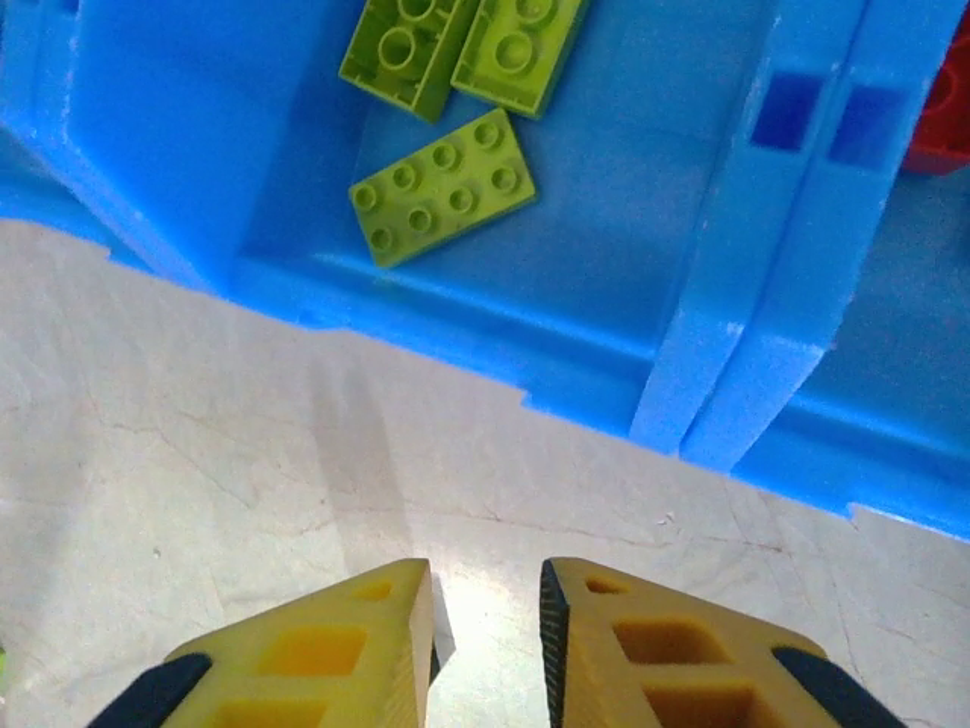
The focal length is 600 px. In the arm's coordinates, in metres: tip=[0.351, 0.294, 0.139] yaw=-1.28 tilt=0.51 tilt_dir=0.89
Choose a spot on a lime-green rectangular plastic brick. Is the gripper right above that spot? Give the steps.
Lime-green rectangular plastic brick: at (470, 178)
Where the gripper would land: (590, 448)
Error right in the image ≈ -0.039 m
Error up in the image ≈ 0.093 m
Image right, in the arm's axes = (cos(yaw), sin(yaw)) = (cos(-1.28), sin(-1.28)) = (0.287, -0.958)
Image up, in the arm's axes = (-sin(yaw), cos(yaw)) = (0.958, 0.287)
Move = error right × image right + error up × image up = -0.039 × (0.287, -0.958) + 0.093 × (0.958, 0.287) = (0.078, 0.064) m
Goal = tip + move = (0.351, 0.294) + (0.078, 0.064) = (0.429, 0.358) m
Distance to move = √(0.078² + 0.064²) = 0.101 m
Lined up (within 0.02 m)? 0.101 ≥ 0.02, so no
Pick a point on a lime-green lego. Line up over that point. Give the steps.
Lime-green lego: at (520, 38)
Where the gripper would land: (590, 448)
Error right in the image ≈ -0.020 m
Error up in the image ≈ 0.135 m
Image right, in the arm's axes = (cos(yaw), sin(yaw)) = (cos(-1.28), sin(-1.28)) = (0.287, -0.958)
Image up, in the arm's axes = (-sin(yaw), cos(yaw)) = (0.958, 0.287)
Move = error right × image right + error up × image up = -0.020 × (0.287, -0.958) + 0.135 × (0.958, 0.287) = (0.124, 0.058) m
Goal = tip + move = (0.351, 0.294) + (0.124, 0.058) = (0.475, 0.352) m
Distance to move = √(0.124² + 0.058²) = 0.137 m
Lined up to begin with (within 0.02 m)? 0.137 ≥ 0.02, so no
